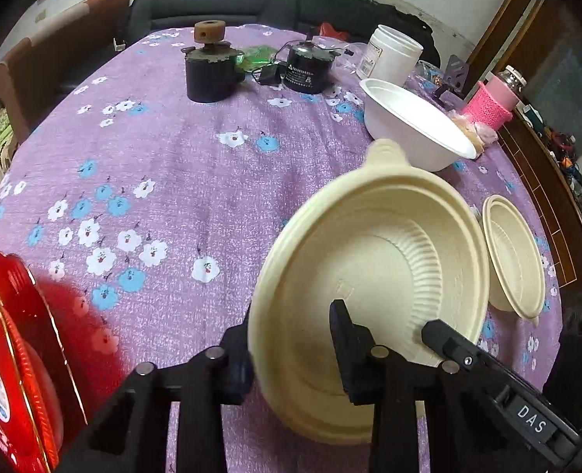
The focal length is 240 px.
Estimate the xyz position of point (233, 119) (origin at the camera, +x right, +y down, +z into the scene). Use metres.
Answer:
(-0.058, -0.118, 0.217)

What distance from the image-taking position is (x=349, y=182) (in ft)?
0.279

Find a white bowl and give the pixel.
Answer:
(411, 123)

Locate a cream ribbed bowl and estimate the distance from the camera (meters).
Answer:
(376, 262), 0.127 meters

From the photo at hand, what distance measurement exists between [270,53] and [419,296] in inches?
13.55

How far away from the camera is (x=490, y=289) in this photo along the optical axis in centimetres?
17.0

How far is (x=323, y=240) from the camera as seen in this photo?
109 millimetres

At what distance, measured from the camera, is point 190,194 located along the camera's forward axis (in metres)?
0.170

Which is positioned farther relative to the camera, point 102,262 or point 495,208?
point 495,208

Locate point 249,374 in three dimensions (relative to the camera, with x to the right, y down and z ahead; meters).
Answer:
(-0.015, 0.049, 0.075)

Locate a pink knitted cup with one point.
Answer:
(493, 103)

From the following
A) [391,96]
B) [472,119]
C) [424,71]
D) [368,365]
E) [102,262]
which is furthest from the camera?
[424,71]

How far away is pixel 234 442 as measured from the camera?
10.1 centimetres

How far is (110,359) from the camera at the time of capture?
10.6 centimetres

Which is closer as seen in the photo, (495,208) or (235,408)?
(235,408)

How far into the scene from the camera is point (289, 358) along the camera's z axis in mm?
100

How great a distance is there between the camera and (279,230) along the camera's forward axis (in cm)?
16.8

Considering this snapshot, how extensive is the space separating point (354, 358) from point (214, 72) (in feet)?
0.881

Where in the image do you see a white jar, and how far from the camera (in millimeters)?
(392, 52), 256 millimeters

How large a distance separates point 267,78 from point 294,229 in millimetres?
266

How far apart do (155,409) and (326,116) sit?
283mm

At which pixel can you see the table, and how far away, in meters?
(174, 169), 0.178 meters
